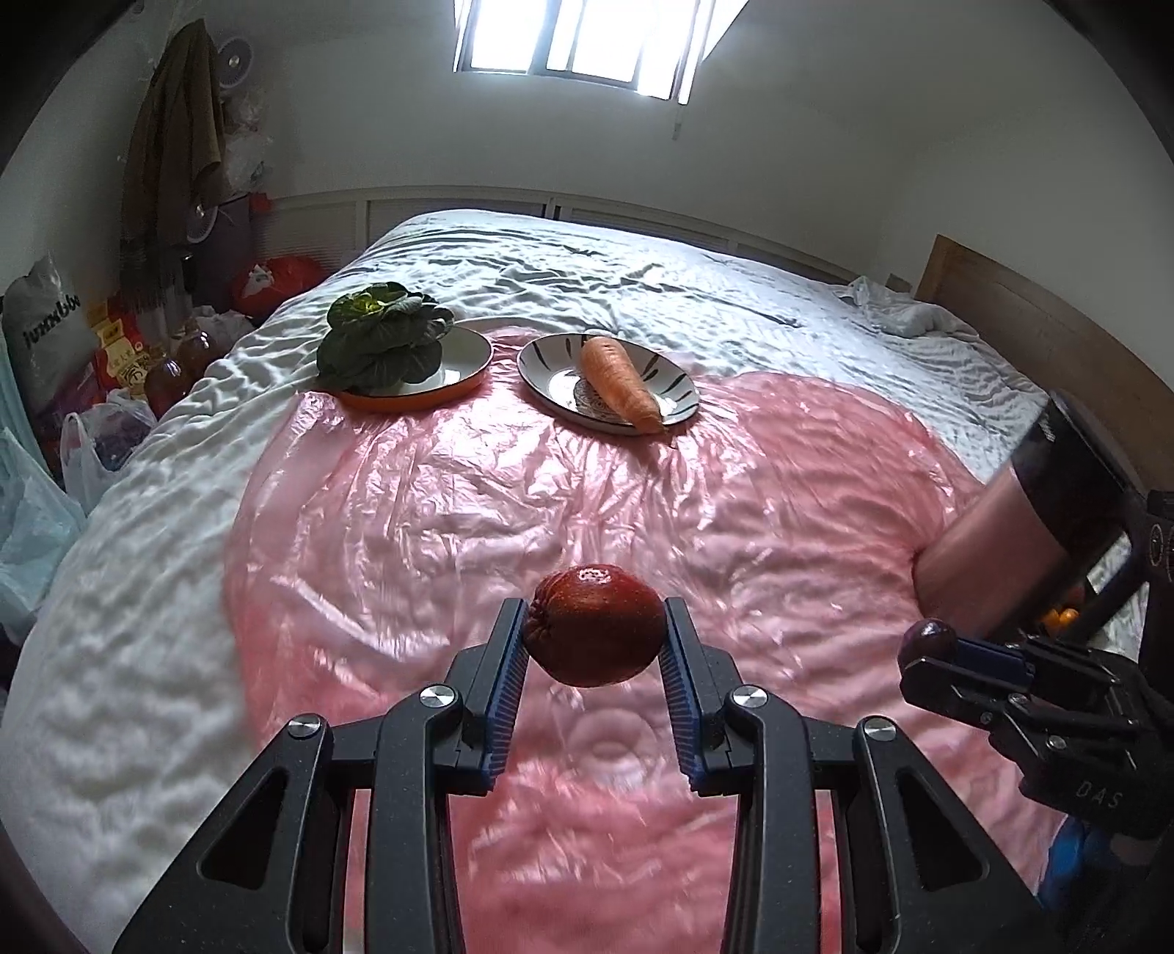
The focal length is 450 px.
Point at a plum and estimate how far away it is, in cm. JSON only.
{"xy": [928, 637], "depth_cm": 12.8}
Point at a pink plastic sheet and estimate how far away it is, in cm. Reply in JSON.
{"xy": [456, 514], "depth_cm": 27.4}
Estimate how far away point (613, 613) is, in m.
0.10
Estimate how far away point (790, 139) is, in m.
1.38
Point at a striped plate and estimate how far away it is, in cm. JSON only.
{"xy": [557, 382], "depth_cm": 47.3}
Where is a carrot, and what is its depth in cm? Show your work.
Location: (616, 382)
Endpoints: (600, 398), (640, 375)
Size in pixels = sqrt((640 - 600)^2 + (398 - 375)^2) = 46 px
True size: about 4.3 cm
Distance = focal length * true size / size in pixels = 450 * 4.3 / 46 = 42.1 cm
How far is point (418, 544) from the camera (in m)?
0.25
